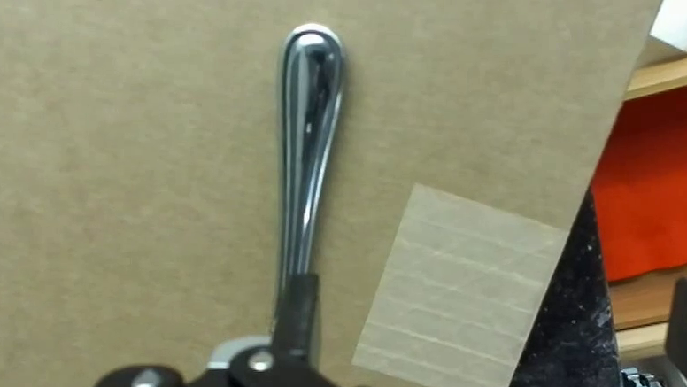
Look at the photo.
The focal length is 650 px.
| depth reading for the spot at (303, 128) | 0.214 metres |
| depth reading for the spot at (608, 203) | 0.445 metres |
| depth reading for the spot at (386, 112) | 0.216 metres |
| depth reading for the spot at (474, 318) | 0.234 metres |
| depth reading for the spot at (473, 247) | 0.227 metres |
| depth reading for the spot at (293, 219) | 0.224 metres |
